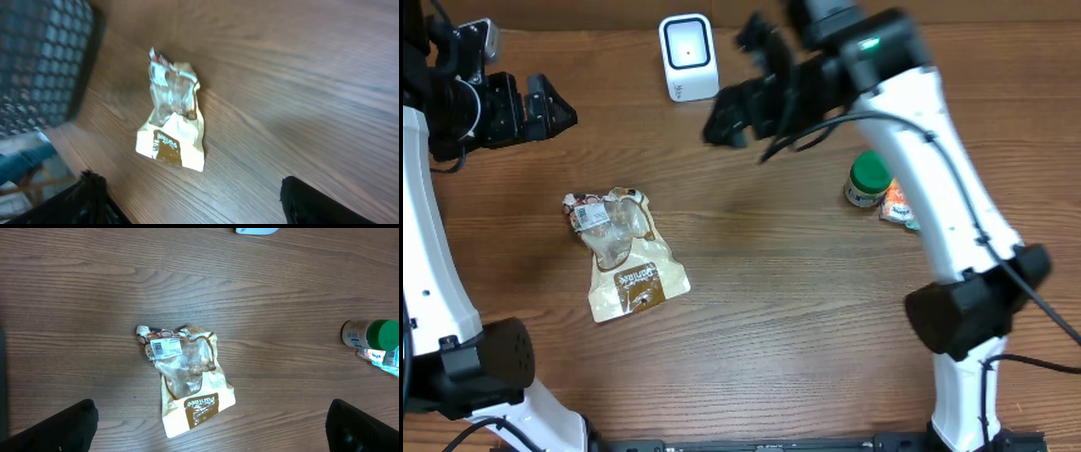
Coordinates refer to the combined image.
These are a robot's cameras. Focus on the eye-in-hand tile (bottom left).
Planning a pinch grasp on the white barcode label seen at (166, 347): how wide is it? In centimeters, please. 4.9 cm
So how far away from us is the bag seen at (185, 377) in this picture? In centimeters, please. 37.7 cm
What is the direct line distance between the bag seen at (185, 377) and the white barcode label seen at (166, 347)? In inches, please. 2.8 in
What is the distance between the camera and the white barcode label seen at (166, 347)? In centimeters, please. 34.9 cm
